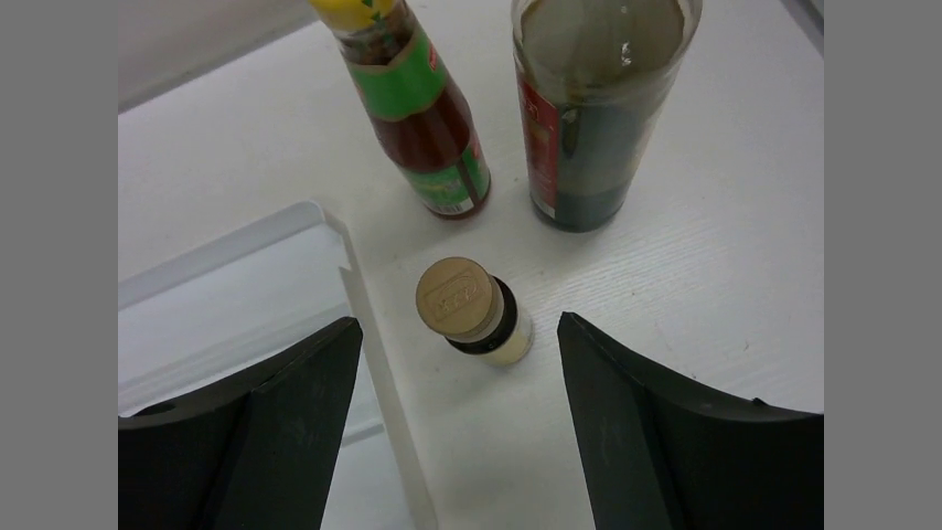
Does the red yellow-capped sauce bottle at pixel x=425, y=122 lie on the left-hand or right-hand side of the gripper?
Left
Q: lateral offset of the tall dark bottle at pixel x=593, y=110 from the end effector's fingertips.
5 cm right
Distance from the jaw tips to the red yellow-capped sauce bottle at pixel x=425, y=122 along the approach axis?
10 cm
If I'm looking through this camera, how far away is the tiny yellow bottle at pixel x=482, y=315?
15 cm
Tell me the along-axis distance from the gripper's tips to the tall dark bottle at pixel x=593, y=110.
7 cm
